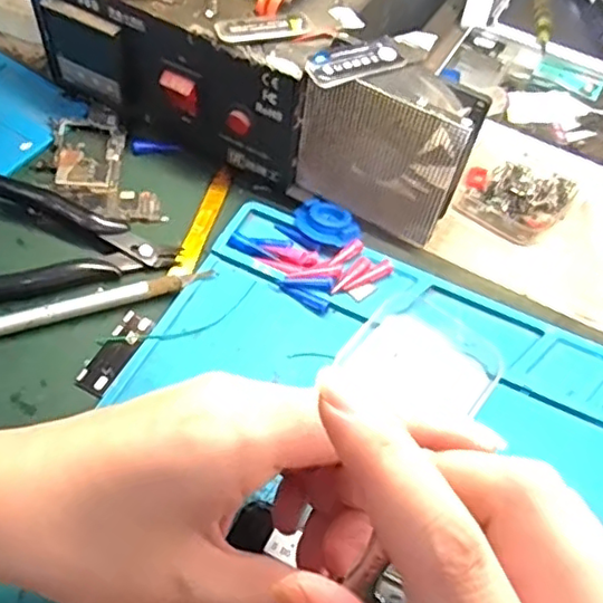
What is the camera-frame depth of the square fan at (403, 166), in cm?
33.7
